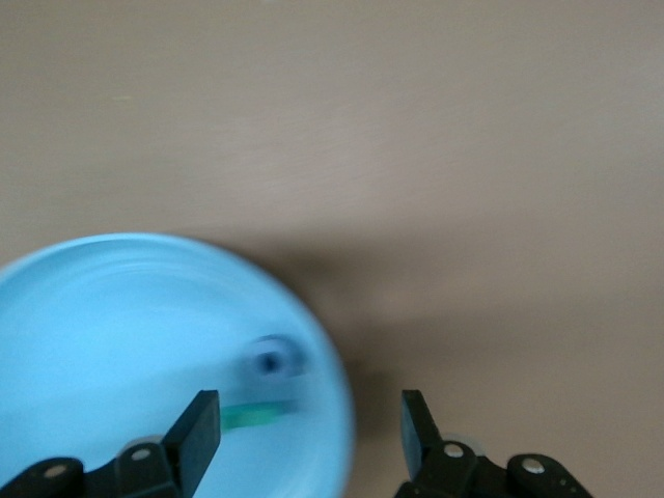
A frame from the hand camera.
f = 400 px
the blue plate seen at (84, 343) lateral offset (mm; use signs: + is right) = -117
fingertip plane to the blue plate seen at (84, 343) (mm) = 40
